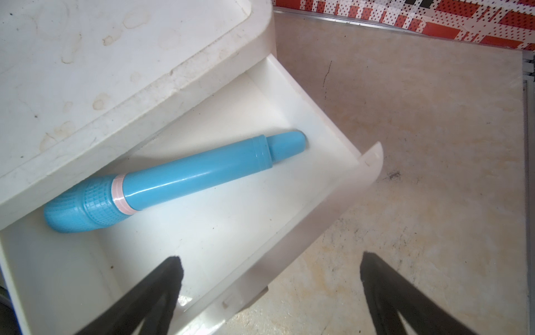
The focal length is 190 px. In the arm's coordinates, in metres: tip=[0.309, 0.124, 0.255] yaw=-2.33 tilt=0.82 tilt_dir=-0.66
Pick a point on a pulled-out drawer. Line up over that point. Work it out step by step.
Pulled-out drawer: pixel (289, 246)
Where the gripper would land: (274, 264)
Error right in the image: about 0.010 m
Error up in the image: about 0.010 m
Image right, in the arm's axes = (cos(yaw), sin(yaw)) = (cos(-2.33), sin(-2.33)) = (-0.688, -0.725)
Image up, in the arm's axes = (-sin(yaw), cos(yaw)) = (0.725, -0.688)
Move = error right * image right + error up * image up = 0.010 * (-0.688, -0.725) + 0.010 * (0.725, -0.688) = (0.000, -0.014) m
Target = tip + move = (0.309, 0.124) + (0.000, -0.014) = (0.309, 0.110) m
Distance to move = sqrt(0.000^2 + (-0.014)^2) = 0.014 m
Lined up before moving (within 0.02 m)? 0.014 < 0.02, so yes
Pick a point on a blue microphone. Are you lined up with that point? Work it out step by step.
Blue microphone: pixel (173, 176)
Where the gripper would land: (274, 264)
Error right in the image: about -0.092 m
Error up in the image: about 0.061 m
Image right, in the arm's axes = (cos(yaw), sin(yaw)) = (cos(-2.33), sin(-2.33)) = (-0.688, -0.725)
Image up, in the arm's axes = (-sin(yaw), cos(yaw)) = (0.725, -0.688)
Move = error right * image right + error up * image up = -0.092 * (-0.688, -0.725) + 0.061 * (0.725, -0.688) = (0.108, 0.025) m
Target = tip + move = (0.309, 0.124) + (0.108, 0.025) = (0.417, 0.149) m
Distance to move = sqrt(0.108^2 + 0.025^2) = 0.111 m
Lined up (within 0.02 m)? 0.111 >= 0.02, so no
